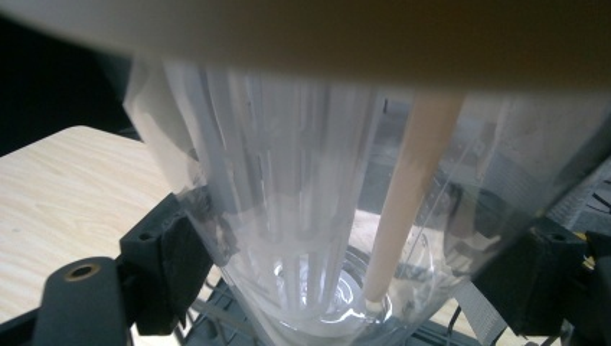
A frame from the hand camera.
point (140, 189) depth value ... 419 mm.
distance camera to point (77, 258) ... 329 mm.
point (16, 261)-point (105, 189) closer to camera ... Point (16, 261).
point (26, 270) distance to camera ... 318 mm.
